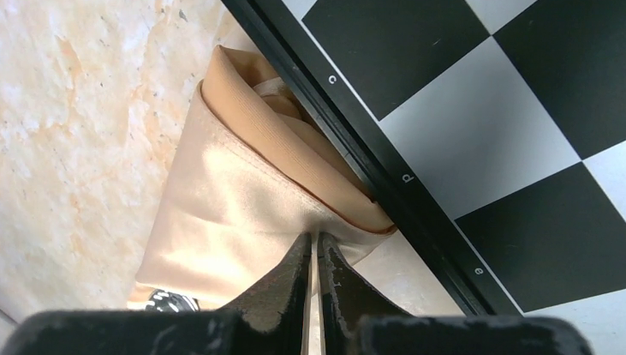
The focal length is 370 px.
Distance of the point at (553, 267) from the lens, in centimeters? 9.6 centimeters
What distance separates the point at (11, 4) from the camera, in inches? 8.0 inches
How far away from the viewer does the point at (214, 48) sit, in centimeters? 13.7 centimeters
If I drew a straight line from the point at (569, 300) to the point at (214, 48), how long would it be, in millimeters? 139 millimeters
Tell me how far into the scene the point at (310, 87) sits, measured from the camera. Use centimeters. 11.0 centimeters
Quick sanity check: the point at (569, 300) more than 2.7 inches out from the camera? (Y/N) Y
